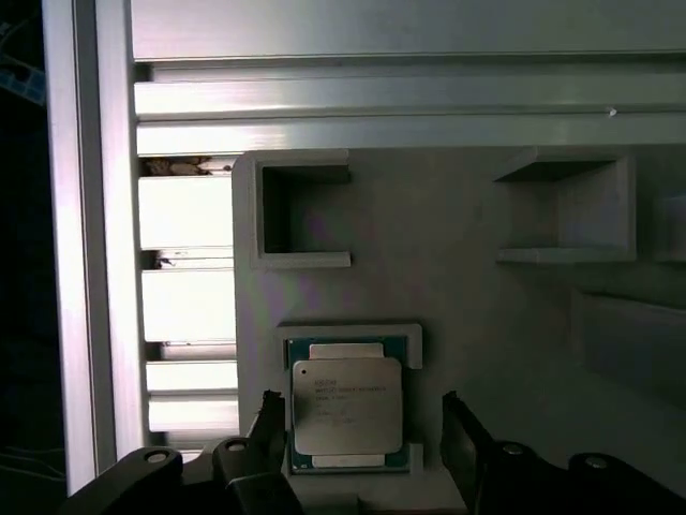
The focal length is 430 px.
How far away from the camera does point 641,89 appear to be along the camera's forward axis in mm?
180

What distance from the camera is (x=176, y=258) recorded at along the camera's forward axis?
186 mm

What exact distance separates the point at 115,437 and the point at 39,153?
3.480 feet

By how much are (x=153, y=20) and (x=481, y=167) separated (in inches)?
5.92

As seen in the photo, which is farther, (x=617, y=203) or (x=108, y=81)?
(x=108, y=81)

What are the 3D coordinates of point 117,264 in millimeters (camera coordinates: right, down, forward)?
(-96, 0, 182)

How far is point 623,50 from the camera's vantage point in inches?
7.03

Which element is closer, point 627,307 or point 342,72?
point 627,307

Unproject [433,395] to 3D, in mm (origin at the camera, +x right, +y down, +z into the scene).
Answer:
(39, 54, 178)

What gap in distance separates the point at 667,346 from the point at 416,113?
0.124m

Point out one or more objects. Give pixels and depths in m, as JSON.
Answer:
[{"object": "cpu", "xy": [345, 410], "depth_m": 0.163}, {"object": "grey fixture plate", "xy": [504, 355], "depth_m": 0.177}]

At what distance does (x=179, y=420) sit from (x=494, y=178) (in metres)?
0.169

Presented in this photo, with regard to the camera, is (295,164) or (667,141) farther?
(667,141)

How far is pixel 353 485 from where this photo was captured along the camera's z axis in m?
0.179

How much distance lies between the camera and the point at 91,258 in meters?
0.182

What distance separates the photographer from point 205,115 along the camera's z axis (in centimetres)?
18.0

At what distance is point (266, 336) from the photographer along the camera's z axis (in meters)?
0.176

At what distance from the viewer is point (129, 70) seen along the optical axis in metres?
0.178
